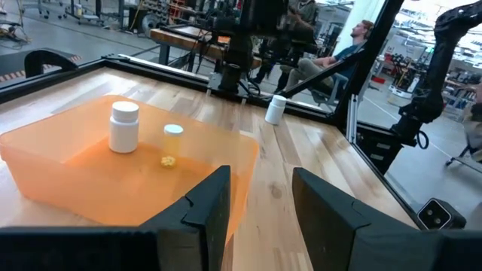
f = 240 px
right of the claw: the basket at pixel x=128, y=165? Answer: Nope.
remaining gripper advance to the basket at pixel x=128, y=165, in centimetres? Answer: 23cm.
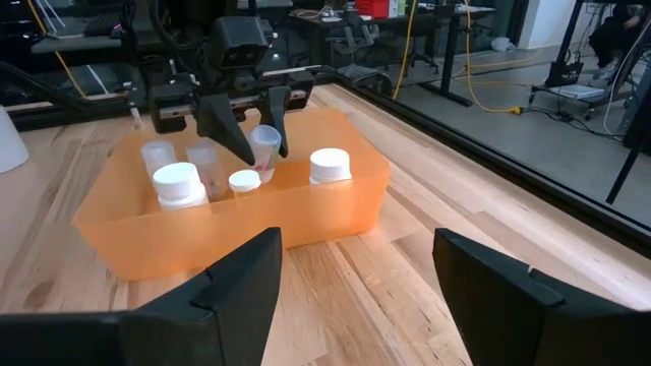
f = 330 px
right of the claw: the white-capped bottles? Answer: Nope.
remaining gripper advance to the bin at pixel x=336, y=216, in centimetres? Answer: 16cm.
